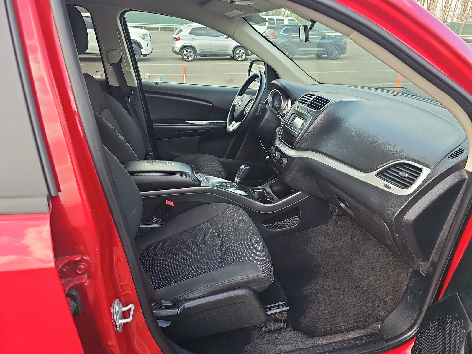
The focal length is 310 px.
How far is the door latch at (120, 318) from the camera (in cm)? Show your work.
Edge pixels: (118, 299), (118, 332)
Real span ≈ 7.5 cm
Apparent span = 332 − 299 = 33 px
Distance = focal length × real span / apparent span = 310 × 7.5 / 33 = 70.5 cm
